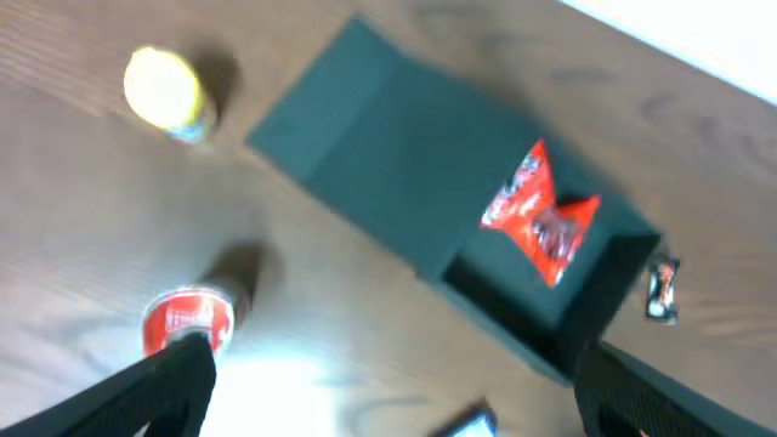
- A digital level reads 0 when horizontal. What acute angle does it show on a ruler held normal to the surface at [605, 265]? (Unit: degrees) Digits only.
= 1
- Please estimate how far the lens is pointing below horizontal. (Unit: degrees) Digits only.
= 79
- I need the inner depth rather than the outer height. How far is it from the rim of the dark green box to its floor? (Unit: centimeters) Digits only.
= 7.3
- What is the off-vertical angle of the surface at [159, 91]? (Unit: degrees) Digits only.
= 71
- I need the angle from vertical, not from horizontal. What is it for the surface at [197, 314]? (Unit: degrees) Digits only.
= 86
